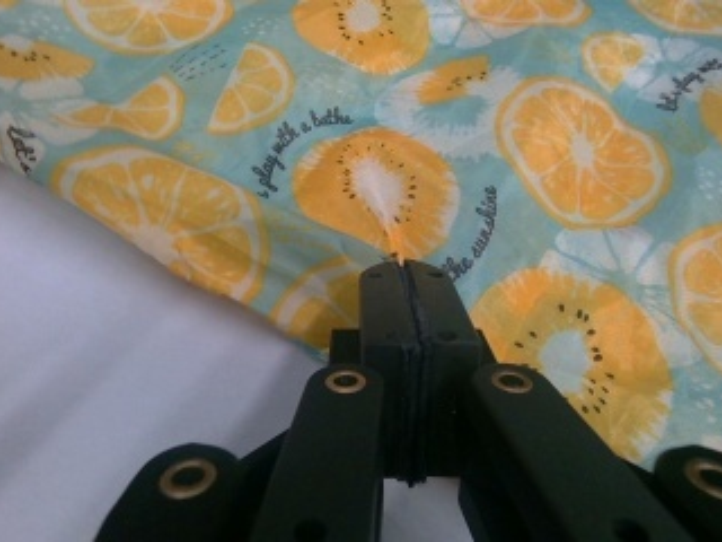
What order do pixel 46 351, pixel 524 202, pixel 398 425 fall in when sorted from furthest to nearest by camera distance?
1. pixel 524 202
2. pixel 46 351
3. pixel 398 425

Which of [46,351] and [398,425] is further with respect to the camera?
[46,351]

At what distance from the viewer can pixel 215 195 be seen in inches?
3.89

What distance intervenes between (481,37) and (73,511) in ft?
0.581

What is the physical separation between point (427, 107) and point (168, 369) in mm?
103

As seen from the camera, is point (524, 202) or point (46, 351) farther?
point (524, 202)

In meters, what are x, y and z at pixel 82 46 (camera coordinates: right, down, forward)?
(-0.078, -0.063, 0.136)

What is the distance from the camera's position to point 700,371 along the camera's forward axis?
0.112m

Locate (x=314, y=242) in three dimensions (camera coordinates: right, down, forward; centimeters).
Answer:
(-0.9, -0.5, 9.5)

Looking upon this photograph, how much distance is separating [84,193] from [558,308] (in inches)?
4.28

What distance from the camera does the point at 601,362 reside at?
0.112 metres

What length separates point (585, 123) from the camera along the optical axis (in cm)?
15.1

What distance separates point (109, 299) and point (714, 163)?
171 millimetres

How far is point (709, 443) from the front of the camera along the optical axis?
0.285 ft

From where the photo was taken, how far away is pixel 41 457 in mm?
98

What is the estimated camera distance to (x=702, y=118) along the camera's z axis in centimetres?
15.4

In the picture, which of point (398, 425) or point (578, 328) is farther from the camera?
point (578, 328)

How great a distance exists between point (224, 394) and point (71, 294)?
0.045 meters

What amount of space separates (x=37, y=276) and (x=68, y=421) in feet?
0.123

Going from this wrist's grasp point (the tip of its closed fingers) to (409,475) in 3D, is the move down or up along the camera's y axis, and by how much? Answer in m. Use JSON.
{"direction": "down", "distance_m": 0.025}

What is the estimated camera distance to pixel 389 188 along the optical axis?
13.1 cm

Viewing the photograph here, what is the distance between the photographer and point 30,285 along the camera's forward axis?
11.5 cm

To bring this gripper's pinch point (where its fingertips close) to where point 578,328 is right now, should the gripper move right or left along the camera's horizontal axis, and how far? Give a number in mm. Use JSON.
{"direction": "right", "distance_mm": 43}

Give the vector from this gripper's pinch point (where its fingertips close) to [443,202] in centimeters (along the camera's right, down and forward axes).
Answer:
(1.3, -2.6, 1.7)

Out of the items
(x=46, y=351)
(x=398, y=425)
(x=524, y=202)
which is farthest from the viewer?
(x=524, y=202)

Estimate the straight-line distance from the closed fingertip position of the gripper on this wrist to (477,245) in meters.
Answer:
0.027

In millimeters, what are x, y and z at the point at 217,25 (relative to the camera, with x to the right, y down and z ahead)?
(-47, -80, 159)
